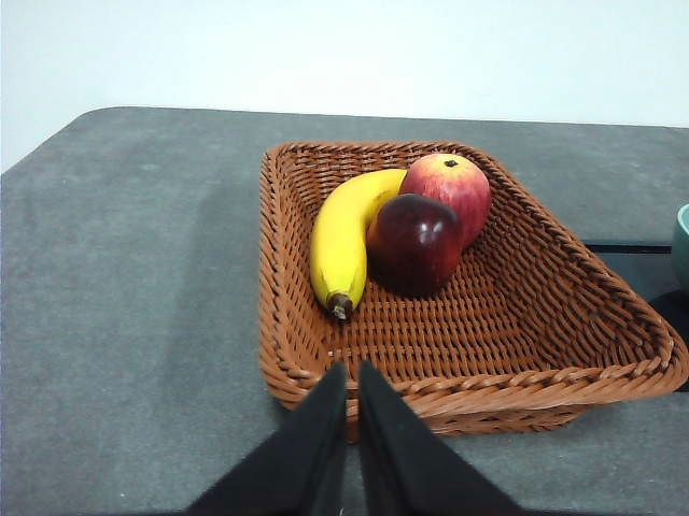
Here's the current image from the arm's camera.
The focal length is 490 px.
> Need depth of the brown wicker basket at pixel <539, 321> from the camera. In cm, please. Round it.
30 cm.
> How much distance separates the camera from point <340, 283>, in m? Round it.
0.29 m.
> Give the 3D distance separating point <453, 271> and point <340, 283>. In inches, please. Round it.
3 in.
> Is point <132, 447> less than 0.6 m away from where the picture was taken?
Yes.
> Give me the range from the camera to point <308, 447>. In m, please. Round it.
0.08 m.
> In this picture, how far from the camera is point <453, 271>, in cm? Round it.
33 cm.
